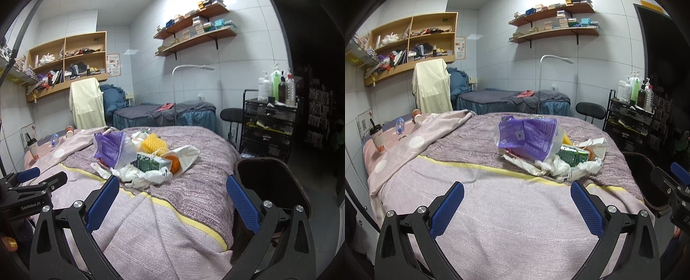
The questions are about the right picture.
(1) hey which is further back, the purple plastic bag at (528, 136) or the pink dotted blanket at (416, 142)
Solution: The pink dotted blanket.
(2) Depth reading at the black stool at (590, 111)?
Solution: 1036 mm.
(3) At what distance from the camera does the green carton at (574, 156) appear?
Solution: 289 mm.
